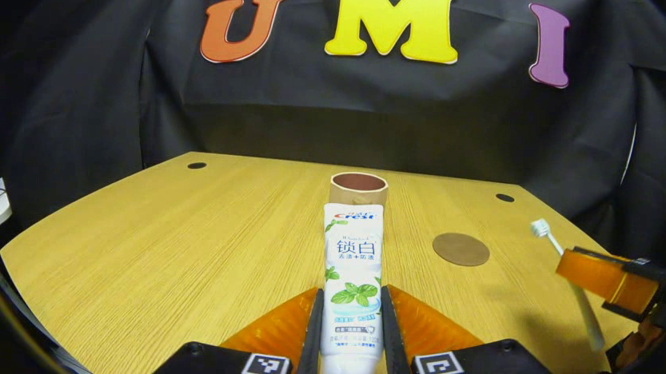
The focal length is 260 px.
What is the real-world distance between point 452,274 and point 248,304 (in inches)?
9.59

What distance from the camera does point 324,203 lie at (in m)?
0.47

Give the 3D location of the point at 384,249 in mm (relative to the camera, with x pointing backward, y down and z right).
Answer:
(-334, 97, 70)

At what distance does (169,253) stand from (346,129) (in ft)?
1.73

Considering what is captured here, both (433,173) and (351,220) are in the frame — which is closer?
(351,220)

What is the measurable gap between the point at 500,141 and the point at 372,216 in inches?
24.77

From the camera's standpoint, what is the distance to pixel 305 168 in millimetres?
677

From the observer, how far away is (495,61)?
0.48 metres

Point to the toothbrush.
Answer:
[589, 318]

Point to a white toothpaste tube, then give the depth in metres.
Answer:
(352, 278), 0.125 metres

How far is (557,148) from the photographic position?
1.687 ft

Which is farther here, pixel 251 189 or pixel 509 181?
pixel 509 181

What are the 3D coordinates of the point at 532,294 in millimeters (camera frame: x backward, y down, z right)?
(-224, 157, 251)

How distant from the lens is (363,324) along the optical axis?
0.11 m

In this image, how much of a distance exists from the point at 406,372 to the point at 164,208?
46.9 cm

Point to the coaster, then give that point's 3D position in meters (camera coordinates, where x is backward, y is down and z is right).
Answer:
[460, 249], at (-0.336, 0.107, 0.189)

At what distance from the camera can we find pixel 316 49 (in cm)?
58.5

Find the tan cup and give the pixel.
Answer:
(358, 188)

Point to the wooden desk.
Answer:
(181, 246)

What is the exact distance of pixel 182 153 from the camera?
78.3 cm

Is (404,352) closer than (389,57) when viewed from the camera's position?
Yes

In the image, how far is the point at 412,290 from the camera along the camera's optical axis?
0.829 ft
